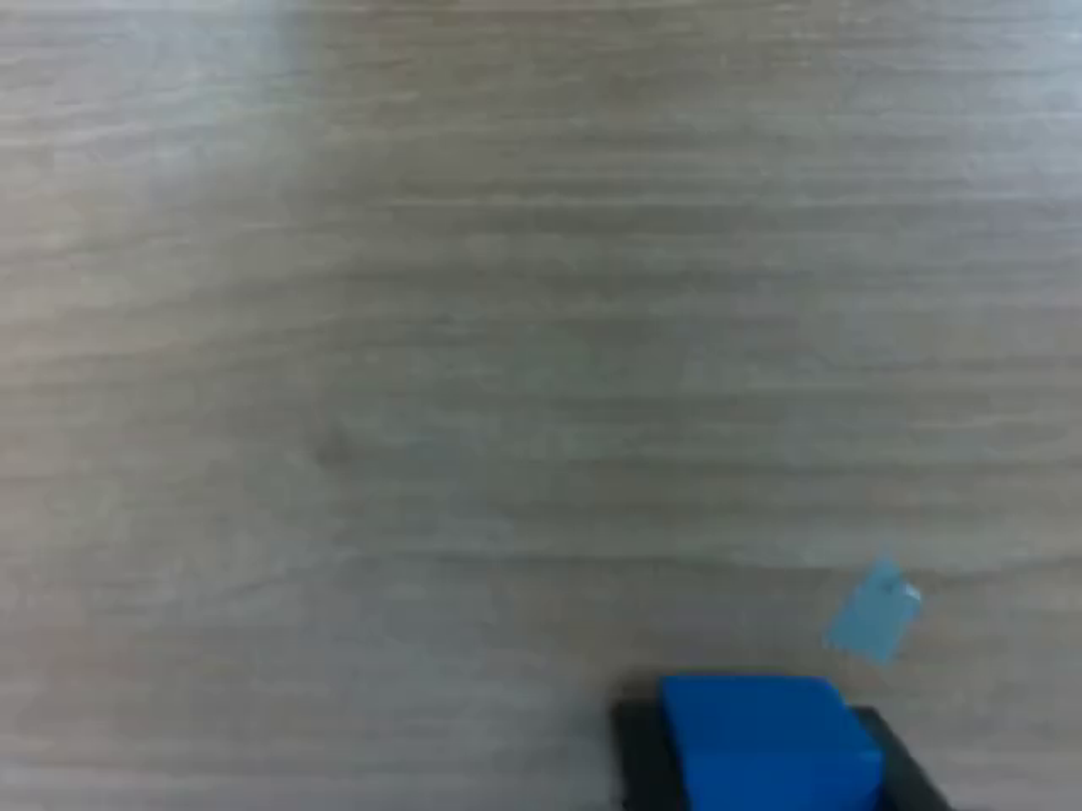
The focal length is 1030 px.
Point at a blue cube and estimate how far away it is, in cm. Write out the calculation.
Position in the image: (765, 742)
Edge pixels: (673, 742), (873, 742)
Size in pixels = 873 - 673 = 200 px
Actual size ~ 2.7 cm
Distance = focal length * actual size / size in pixels = 1030 * 2.7 / 200 = 13.9 cm
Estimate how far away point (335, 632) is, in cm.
16.6
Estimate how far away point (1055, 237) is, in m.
0.151
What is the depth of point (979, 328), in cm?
15.4
